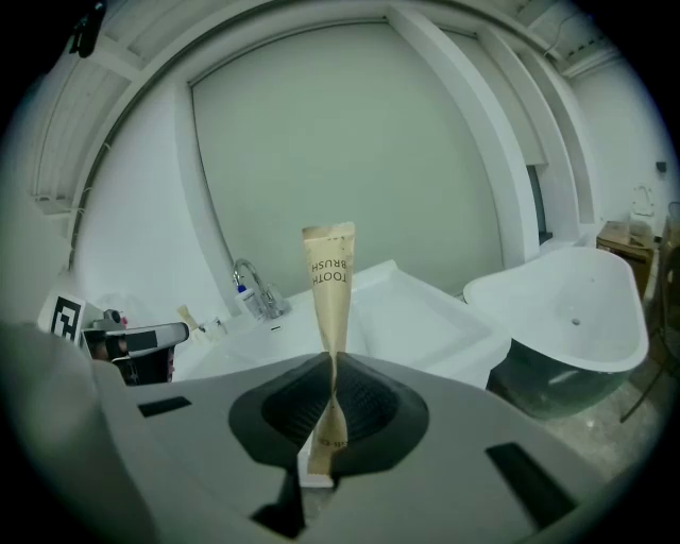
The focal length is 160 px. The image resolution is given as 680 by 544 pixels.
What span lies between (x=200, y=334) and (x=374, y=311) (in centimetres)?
74.2

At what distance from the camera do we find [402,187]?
0.674 m

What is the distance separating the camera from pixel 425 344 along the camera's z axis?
24.1 cm

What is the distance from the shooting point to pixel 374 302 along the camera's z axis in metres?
0.469

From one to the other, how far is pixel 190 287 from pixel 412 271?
1.099 meters

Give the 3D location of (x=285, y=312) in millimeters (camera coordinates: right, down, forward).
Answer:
(-214, 161, 603)

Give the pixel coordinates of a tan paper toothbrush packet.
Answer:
[330,289]

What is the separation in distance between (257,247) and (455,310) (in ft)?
2.644

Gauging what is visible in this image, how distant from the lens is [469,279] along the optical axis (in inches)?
30.37

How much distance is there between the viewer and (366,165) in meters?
0.653

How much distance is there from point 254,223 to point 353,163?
54.7 cm

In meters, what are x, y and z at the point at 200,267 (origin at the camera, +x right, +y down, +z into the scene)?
(-0.631, -0.022, 0.593)

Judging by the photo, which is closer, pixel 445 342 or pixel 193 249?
pixel 445 342

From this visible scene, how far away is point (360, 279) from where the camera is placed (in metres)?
0.625

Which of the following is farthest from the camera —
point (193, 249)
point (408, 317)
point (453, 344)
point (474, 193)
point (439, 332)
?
point (474, 193)

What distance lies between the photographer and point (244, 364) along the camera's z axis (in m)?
0.529

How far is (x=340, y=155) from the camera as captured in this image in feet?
2.110

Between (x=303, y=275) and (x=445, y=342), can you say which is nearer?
(x=445, y=342)
